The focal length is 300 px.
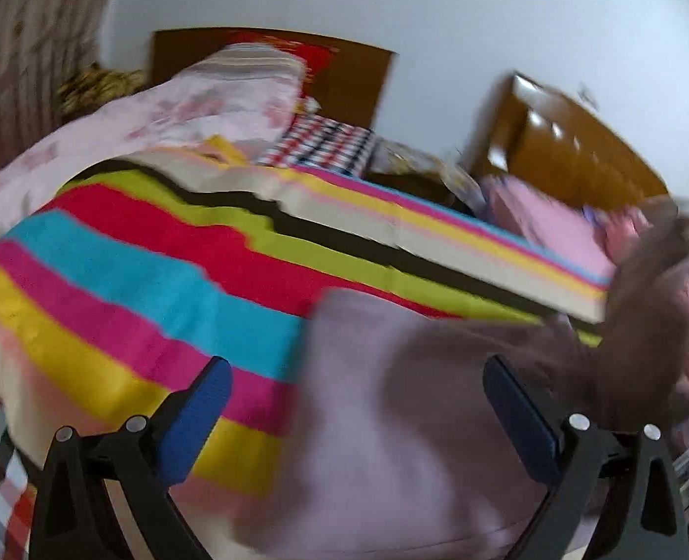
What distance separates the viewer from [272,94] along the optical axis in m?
0.98

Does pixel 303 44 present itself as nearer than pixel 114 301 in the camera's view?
No

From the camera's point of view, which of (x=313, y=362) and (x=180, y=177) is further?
(x=180, y=177)

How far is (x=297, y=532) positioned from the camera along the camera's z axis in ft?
0.37

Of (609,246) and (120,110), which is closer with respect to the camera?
(120,110)

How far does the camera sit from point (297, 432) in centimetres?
16.5

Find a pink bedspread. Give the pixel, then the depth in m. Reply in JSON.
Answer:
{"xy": [558, 216], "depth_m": 1.124}

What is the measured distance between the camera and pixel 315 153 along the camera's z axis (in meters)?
1.08

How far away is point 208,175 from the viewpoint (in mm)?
391

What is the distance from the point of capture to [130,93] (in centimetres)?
120.0

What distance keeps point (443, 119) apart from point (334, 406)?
1643mm

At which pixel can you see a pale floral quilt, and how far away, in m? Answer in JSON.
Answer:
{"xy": [128, 122], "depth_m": 0.808}

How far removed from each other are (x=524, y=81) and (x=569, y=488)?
1.76 meters

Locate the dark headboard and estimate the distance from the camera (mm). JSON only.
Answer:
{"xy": [356, 77], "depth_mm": 1315}

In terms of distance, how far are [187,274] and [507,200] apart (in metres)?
1.28

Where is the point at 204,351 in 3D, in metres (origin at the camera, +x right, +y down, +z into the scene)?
(-0.106, 0.053, 0.209)

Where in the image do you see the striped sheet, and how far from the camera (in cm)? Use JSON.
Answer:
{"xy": [128, 265], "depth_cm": 22.4}

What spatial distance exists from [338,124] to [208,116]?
738 mm

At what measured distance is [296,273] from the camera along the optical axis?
299 millimetres

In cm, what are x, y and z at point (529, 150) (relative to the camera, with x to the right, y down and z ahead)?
(95.7, -67.2, 127.2)

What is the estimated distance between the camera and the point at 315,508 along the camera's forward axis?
0.406 ft

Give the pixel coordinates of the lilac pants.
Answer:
(376, 423)
